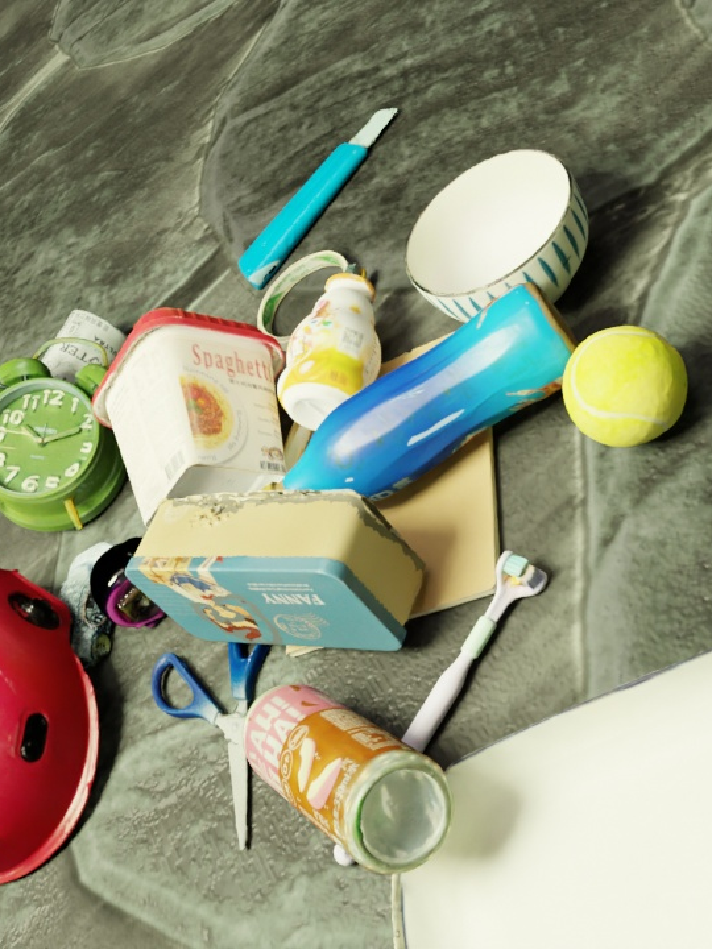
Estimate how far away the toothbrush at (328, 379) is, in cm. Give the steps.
Edges: (360, 274), (293, 466)
Physical span across the view ≈ 14.3 cm
Span in the image = √((360 - 293)² + (466 - 274)²) = 203 px
Focal length ≈ 1210 px
Depth = focal length × physical span / span in the image = 1210 × 14.3 / 203 = 85.2 cm
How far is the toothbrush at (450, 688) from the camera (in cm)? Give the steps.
Edges: (533, 563), (333, 852)
Physical span across the view ≈ 18.7 cm
Span in the image = √((533 - 333)² + (852 - 563)²) = 351 px
Depth = focal length × physical span / span in the image = 1210 × 18.7 / 351 = 64.5 cm
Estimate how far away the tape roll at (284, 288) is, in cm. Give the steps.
Edges: (336, 251), (263, 332)
Physical span across the view ≈ 8.3 cm
Span in the image = √((336 - 263)² + (332 - 251)²) = 109 px
Depth = focal length × physical span / span in the image = 1210 × 8.3 / 109 = 92.1 cm
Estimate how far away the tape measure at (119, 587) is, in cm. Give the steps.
Edges: (113, 545), (138, 628)
Physical span across the view ≈ 5.9 cm
Span in the image = √((138 - 113)² + (628 - 545)²) = 87 px
Depth = focal length × physical span / span in the image = 1210 × 5.9 / 87 = 82.1 cm
